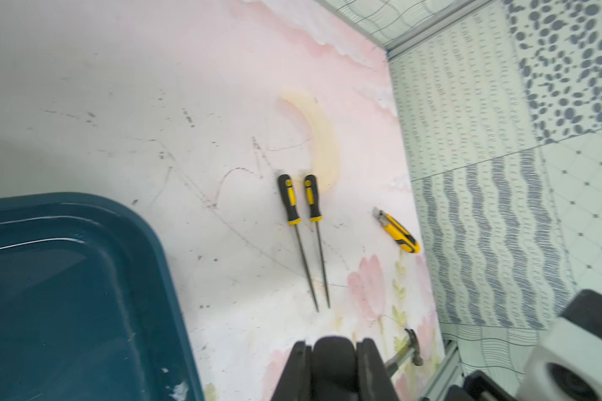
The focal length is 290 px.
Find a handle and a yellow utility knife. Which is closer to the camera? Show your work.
Handle: pixel (285, 184), depth ≈ 36.4 cm
Yellow utility knife: pixel (396, 229), depth ≈ 56.3 cm
Comparison: 36.4 < 56.3
Answer: handle
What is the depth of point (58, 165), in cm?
21.4
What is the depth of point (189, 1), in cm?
32.6
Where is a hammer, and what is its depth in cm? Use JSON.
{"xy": [410, 349], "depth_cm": 53.0}
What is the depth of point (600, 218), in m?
0.54
